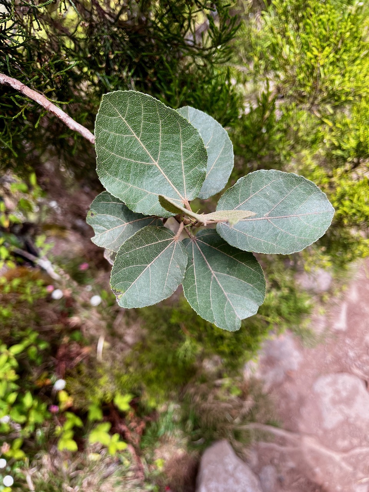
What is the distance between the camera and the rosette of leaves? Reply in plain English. Somewhere near 20 cm.
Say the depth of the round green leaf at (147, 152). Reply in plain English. Maybe 19 cm.
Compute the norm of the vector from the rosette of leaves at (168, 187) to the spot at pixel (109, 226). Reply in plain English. I'd say 6 cm.
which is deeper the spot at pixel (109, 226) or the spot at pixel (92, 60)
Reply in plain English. The spot at pixel (92, 60).
